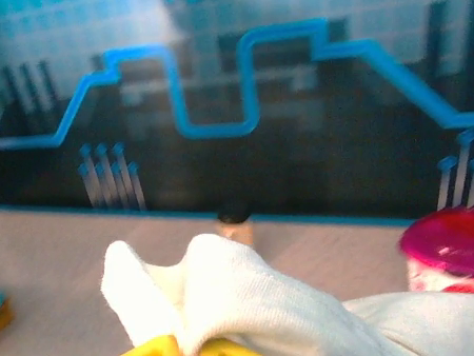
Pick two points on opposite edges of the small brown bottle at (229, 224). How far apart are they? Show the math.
Real size ≈ 4.4 cm
Edge pixels: (217, 224), (251, 224)
Size in the image = 251 - 217 = 34 px
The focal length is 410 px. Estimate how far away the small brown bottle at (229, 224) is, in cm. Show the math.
Depth = focal length * real size / size in the image = 410 * 4.4 / 34 = 53.1 cm
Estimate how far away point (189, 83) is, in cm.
63.3
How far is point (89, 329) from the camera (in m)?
0.56
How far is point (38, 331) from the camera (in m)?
0.57
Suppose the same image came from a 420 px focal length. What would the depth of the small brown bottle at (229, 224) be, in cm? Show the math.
Depth = focal length * real size / size in the image = 420 * 4.4 / 34 = 54.4 cm
